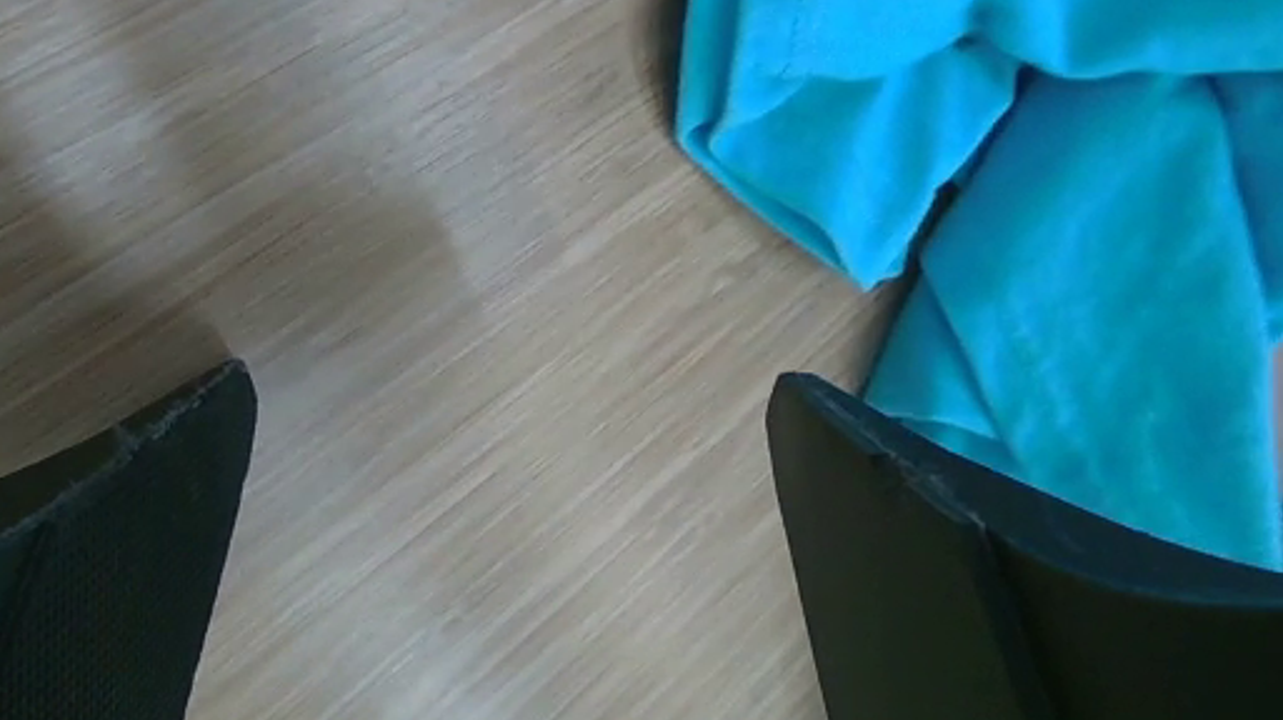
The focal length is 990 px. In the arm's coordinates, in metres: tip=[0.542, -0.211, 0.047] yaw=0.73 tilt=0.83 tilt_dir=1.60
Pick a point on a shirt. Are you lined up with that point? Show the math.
Shirt: at (1034, 78)
Going straight down, the gripper lands at: (425, 328)
Offset right in the picture ≈ 0.160 m
Offset up in the picture ≈ 0.035 m
Picture right, in the arm's axes = (cos(yaw), sin(yaw)) = (cos(0.73), sin(0.73)) = (0.745, 0.667)
Picture up, in the arm's axes = (-sin(yaw), cos(yaw)) = (-0.667, 0.745)
Move = offset right × picture right + offset up × picture up = 0.160 × (0.745, 0.667) + 0.035 × (-0.667, 0.745) = (0.096, 0.133) m
Target = tip + move = (0.542, -0.211) + (0.096, 0.133) = (0.638, -0.078) m
Distance to move = √(0.096² + 0.133²) = 0.164 m
Lined up (within 0.02 m)? 0.164 ≥ 0.02, so no
